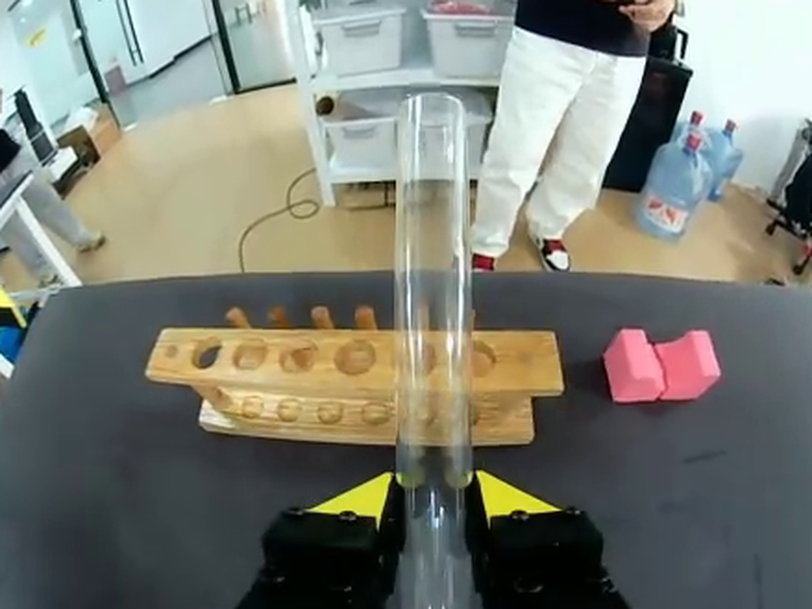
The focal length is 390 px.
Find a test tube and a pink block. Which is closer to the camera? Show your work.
Test tube: at (435, 463), depth: about 10.1 cm
Pink block: at (631, 365), depth: about 25.2 cm
Comparison: 10.1 < 25.2
Closer: test tube
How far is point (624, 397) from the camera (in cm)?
26.9
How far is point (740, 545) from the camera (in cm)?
20.3
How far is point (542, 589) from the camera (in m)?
0.063
